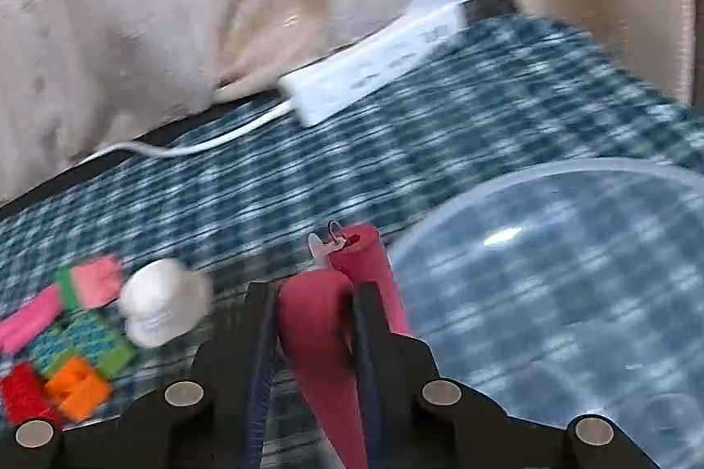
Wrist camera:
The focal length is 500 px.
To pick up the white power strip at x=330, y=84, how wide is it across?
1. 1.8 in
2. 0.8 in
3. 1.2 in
1. 1.8 in

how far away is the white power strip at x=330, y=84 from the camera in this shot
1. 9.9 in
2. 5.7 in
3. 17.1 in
3. 17.1 in

